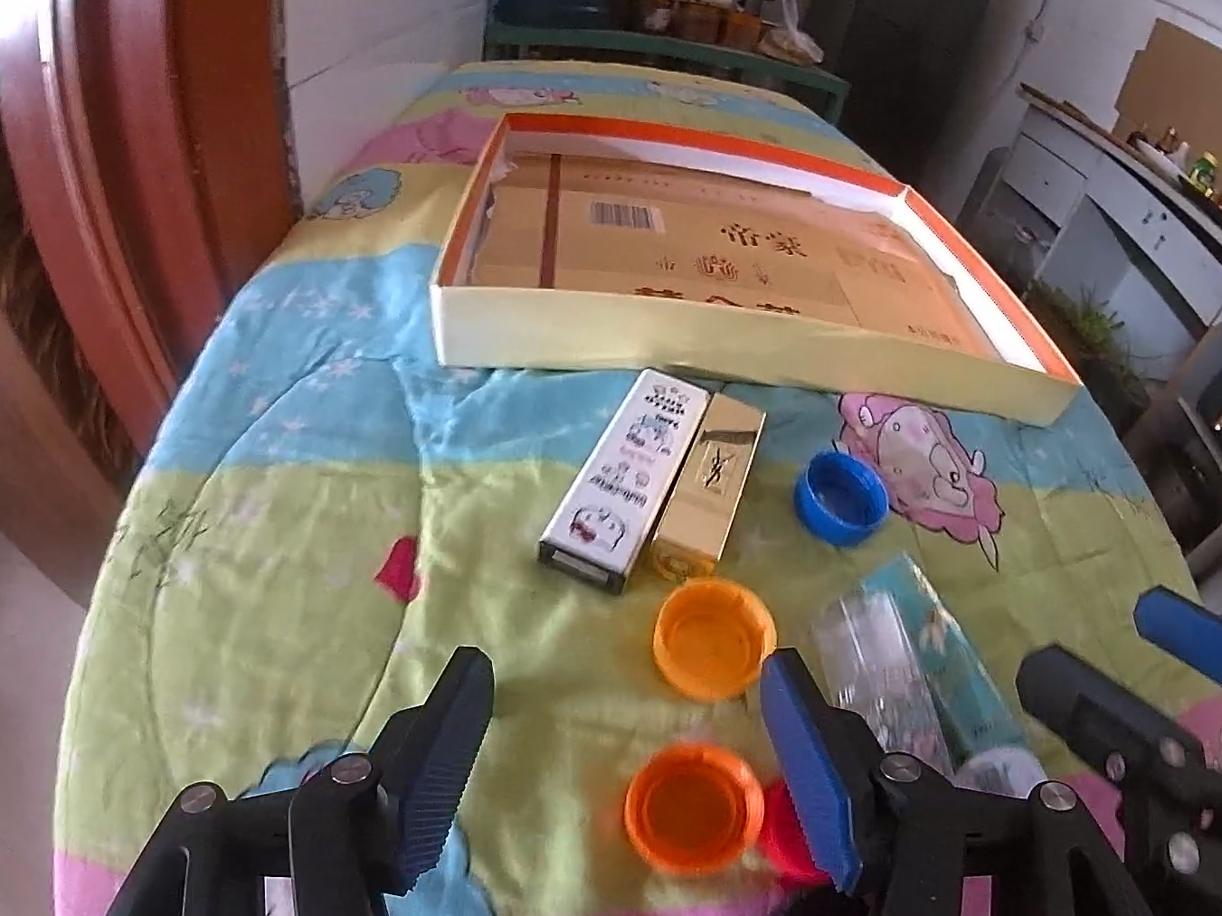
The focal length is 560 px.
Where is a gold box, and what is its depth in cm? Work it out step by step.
Pixel: (710, 482)
Edge pixels: (681, 472), (741, 496)
Apparent size = √((741 - 681)² + (496 - 472)²) = 65 px
Real size ≈ 1.8 cm
Depth = focal length × real size / apparent size = 560 × 1.8 / 65 = 15.5 cm
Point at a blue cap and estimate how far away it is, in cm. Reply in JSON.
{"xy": [841, 497], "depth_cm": 17.5}
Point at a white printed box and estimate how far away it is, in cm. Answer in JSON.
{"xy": [620, 482], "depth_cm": 15.6}
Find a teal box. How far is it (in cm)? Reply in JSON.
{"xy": [950, 663], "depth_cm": 13.7}
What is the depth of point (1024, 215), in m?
1.148
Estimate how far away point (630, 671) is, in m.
0.135
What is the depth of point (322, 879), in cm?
5.0
